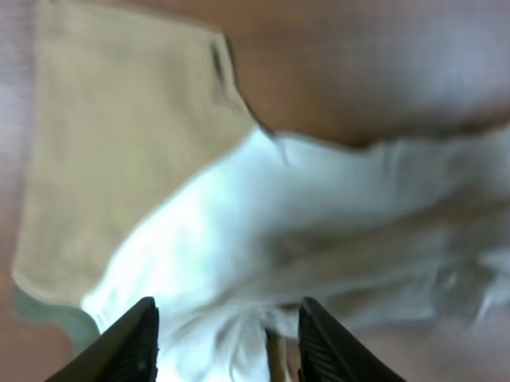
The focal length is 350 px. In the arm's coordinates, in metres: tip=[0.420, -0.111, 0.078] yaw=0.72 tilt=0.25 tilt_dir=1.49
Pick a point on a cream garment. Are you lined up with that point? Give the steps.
Cream garment: pixel (392, 229)
Going straight down, the gripper lands at: (199, 208)
Gap right in the image ≈ 0.116 m
Gap up in the image ≈ -0.021 m
Image right, in the arm's axes = (cos(yaw), sin(yaw)) = (cos(0.72), sin(0.72)) = (0.752, 0.659)
Image up, in the arm's axes = (-sin(yaw), cos(yaw)) = (-0.659, 0.752)
Move = gap right × image right + gap up × image up = 0.116 × (0.752, 0.659) + (-0.021) × (-0.659, 0.752) = (0.101, 0.061) m
Target = tip + move = (0.420, -0.111) + (0.101, 0.061) = (0.521, -0.050) m
Distance to move = √(0.101² + 0.061²) = 0.118 m
Lined up (within 0.02 m)? 0.118 ≥ 0.02, so no
